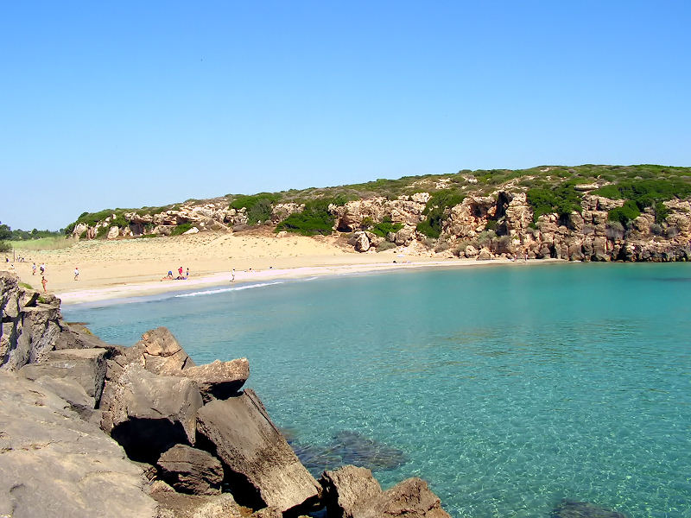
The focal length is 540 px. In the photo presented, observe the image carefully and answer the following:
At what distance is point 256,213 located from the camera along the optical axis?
2456 inches

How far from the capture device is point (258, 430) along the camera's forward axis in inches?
297

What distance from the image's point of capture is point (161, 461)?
6.91m

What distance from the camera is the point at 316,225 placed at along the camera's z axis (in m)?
58.5

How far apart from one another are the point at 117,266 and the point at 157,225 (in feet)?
66.5

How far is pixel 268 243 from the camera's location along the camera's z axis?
54562 millimetres

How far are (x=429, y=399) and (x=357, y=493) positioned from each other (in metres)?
5.28

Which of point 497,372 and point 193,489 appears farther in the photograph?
point 497,372

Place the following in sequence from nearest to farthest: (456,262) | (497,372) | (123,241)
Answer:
(497,372) → (456,262) → (123,241)

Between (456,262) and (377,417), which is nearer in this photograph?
(377,417)

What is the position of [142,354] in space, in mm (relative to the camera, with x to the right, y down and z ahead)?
(-3839, 1809, 10188)

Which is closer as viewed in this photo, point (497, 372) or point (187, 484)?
point (187, 484)

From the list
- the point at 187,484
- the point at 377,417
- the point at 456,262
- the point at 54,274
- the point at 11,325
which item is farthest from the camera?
the point at 456,262

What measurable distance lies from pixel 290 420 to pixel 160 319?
1432 cm

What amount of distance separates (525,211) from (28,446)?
5051cm

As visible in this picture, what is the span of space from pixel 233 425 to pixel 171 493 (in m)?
1.17

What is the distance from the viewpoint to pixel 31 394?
720 cm

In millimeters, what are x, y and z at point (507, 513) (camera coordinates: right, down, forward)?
(2127, 3341, 7059)

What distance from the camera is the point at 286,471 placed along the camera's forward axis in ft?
23.7

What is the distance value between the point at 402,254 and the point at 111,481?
4710cm

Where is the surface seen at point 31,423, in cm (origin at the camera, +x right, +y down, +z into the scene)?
(-360, 189, 616)

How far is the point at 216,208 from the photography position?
6594cm

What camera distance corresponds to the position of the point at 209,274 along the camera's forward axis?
136 feet
